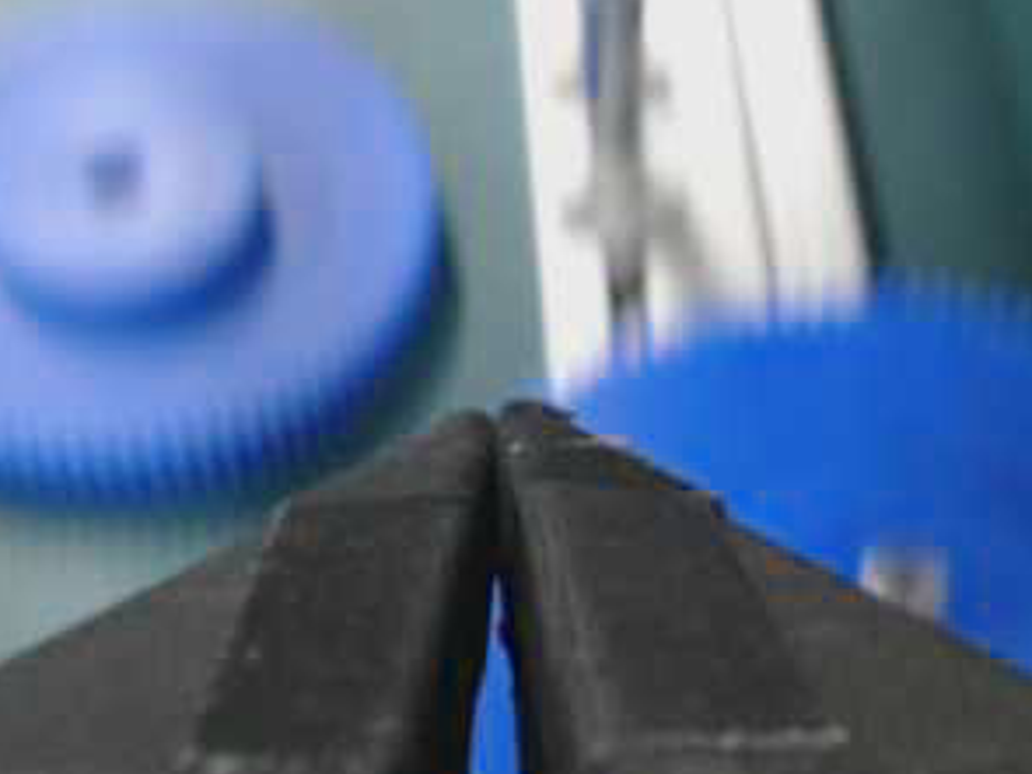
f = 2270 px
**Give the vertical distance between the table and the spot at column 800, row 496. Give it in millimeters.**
61mm

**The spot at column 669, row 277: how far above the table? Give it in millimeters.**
16mm

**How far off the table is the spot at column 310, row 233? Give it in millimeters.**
16mm

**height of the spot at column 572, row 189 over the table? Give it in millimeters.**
23mm

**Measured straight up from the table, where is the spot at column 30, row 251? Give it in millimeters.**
28mm

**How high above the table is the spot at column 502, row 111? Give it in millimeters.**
0mm

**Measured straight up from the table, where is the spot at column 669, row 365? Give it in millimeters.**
54mm

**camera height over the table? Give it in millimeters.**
349mm

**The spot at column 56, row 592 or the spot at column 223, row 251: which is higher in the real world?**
the spot at column 223, row 251

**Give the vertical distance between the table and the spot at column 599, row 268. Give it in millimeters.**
19mm

